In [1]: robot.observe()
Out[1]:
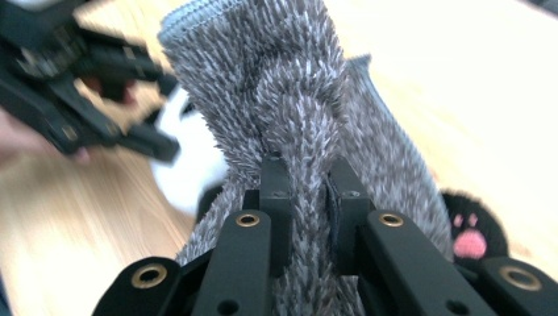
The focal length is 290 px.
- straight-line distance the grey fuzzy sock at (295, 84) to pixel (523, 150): 10.6 inches
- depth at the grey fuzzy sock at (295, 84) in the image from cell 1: 3.7 inches
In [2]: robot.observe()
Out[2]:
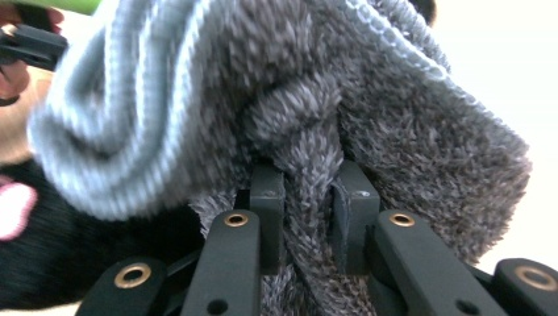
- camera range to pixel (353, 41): 3.1 inches
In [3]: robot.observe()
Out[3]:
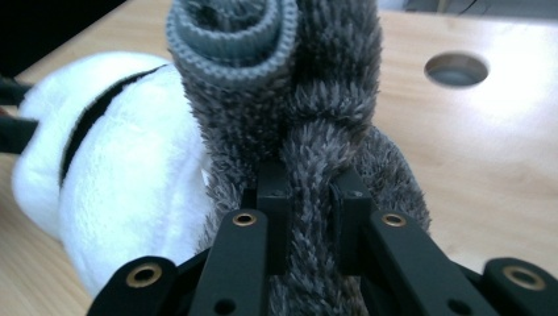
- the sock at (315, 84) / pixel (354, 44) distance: 0.6 inches
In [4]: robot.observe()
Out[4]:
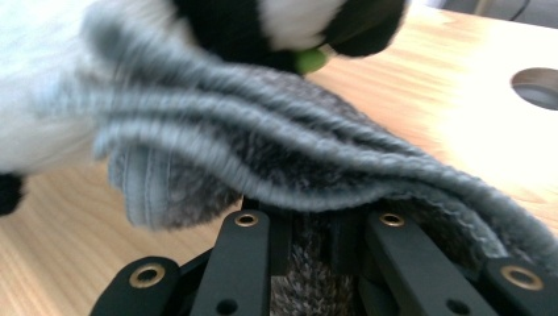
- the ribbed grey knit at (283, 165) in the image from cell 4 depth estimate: 3.0 inches
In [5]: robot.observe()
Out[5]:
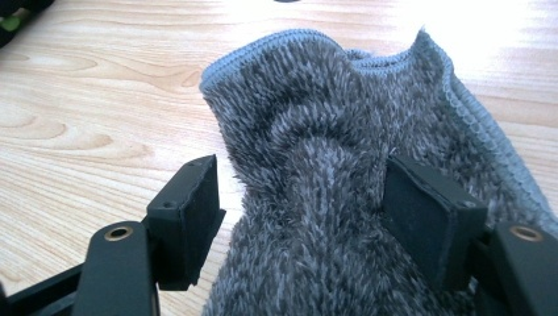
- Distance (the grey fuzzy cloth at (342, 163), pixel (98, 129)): 7.3 inches
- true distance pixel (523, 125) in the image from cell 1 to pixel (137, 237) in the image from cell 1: 14.5 inches
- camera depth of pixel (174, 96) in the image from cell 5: 7.8 inches
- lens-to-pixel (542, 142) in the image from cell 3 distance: 7.7 inches
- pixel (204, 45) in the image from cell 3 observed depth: 2.8 inches
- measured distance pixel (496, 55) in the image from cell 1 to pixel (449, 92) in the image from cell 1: 3.0 inches
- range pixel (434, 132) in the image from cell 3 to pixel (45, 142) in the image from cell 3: 10.5 inches
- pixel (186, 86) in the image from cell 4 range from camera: 2.7 inches
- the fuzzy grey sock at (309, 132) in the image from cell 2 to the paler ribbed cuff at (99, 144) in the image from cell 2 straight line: 2.8 inches
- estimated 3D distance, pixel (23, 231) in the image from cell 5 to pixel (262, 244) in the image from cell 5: 7.1 inches
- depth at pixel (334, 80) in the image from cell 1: 3.7 inches
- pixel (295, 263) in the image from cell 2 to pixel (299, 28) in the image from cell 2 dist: 2.7 inches
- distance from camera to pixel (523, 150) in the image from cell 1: 10.1 inches
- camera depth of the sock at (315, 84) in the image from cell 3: 3.4 inches
